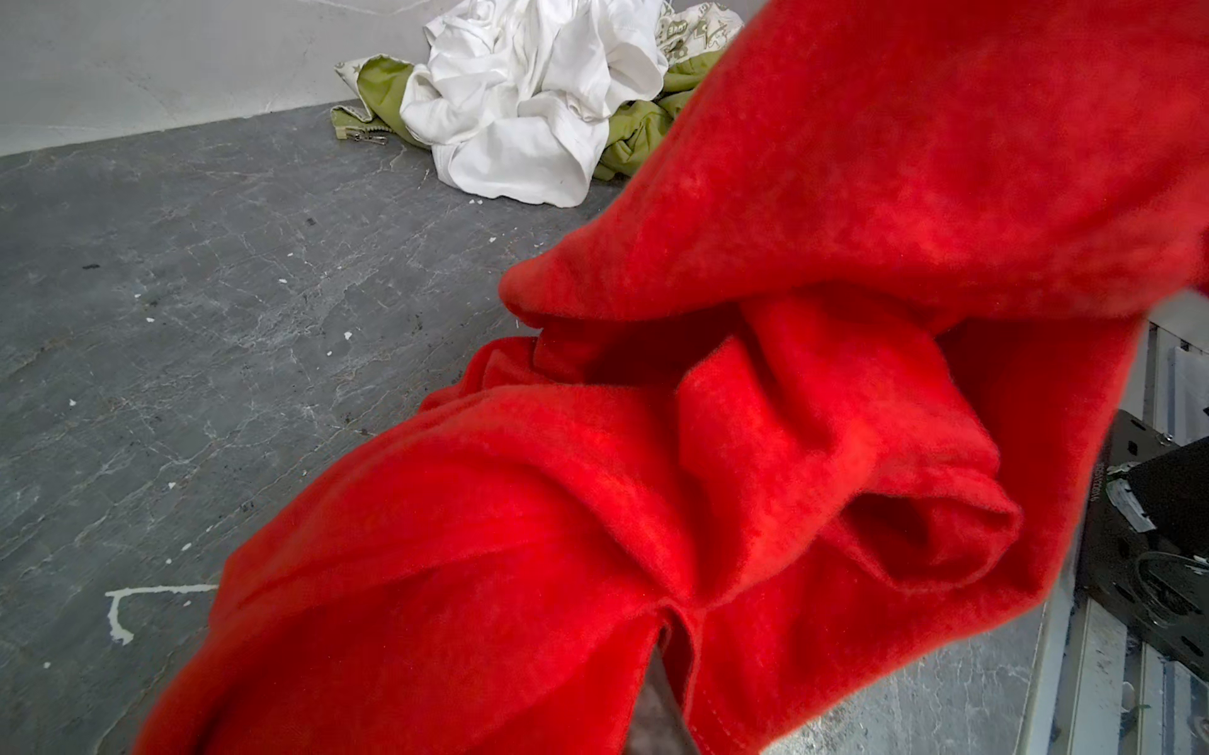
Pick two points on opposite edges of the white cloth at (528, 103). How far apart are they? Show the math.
Physical size ≈ 20.3 cm
Edges: (402, 103), (622, 103)
Apparent size = 622 - 402 = 220 px
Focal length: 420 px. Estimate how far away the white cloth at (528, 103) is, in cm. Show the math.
Distance from the camera = focal length · physical size / apparent size = 420 · 20.3 / 220 = 38.8 cm
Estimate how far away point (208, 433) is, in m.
0.236
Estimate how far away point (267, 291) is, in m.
0.299
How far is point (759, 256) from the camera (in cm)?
7.3
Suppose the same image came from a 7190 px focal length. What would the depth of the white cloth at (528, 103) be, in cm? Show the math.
Distance from the camera = focal length · physical size / apparent size = 7190 · 20.3 / 220 = 663.4 cm
